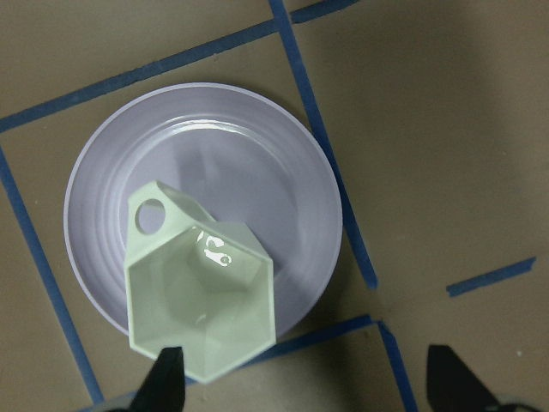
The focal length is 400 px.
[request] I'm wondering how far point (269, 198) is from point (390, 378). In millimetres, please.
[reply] Just about 177 millimetres.
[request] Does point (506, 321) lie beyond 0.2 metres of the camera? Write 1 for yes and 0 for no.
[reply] 1
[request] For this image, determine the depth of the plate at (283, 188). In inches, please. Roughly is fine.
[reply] Roughly 12 inches.
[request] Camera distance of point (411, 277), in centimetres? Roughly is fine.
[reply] Around 31 centimetres.
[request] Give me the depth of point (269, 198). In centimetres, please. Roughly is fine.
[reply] Maybe 30 centimetres.
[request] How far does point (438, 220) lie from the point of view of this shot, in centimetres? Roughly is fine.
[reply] I'd say 31 centimetres.
